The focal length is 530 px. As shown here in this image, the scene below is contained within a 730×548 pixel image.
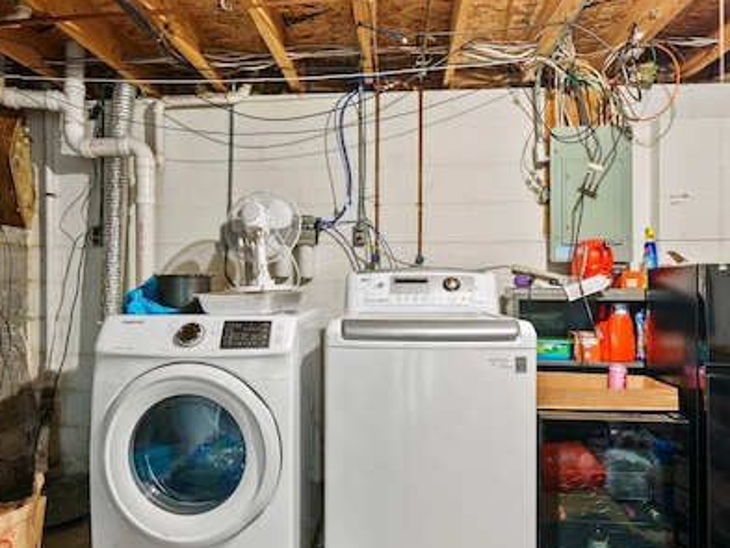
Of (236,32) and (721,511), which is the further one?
(236,32)

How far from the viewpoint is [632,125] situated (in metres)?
2.73

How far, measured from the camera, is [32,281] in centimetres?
286

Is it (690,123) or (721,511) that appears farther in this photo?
(690,123)

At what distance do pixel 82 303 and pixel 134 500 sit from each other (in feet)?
4.83

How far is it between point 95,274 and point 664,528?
9.40ft

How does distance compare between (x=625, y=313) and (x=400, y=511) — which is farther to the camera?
(x=625, y=313)

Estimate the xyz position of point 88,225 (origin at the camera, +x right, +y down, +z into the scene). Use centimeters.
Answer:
(-151, -26, 288)

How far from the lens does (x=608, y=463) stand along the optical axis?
6.56 ft

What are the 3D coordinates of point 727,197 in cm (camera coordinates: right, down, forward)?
(179, -37, 266)

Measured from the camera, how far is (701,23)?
99.6 inches

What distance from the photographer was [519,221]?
2.80 meters

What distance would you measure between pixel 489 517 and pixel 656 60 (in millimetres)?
2433

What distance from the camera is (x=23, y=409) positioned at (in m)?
2.75

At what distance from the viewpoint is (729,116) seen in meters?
2.72

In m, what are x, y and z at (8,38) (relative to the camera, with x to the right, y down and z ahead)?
(-1.60, -1.05, 2.38)

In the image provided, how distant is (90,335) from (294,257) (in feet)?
3.97

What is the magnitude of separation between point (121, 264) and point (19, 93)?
3.18 ft

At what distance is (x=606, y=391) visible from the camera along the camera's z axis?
6.40 ft

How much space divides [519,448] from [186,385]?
3.67ft

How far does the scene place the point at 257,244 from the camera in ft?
7.08

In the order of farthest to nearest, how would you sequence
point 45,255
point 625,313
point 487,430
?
point 45,255 → point 625,313 → point 487,430

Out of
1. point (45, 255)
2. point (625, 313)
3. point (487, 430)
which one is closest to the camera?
point (487, 430)
